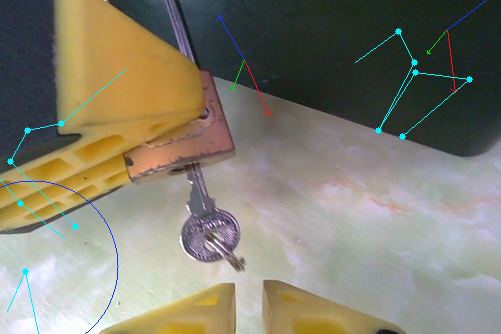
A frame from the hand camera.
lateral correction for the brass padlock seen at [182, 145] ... Left.
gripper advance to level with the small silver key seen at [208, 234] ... 13 millimetres.
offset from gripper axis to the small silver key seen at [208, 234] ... Left 12 millimetres, up 12 millimetres.
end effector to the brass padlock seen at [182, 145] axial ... 13 millimetres.
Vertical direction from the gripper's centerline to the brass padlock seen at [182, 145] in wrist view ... Up.
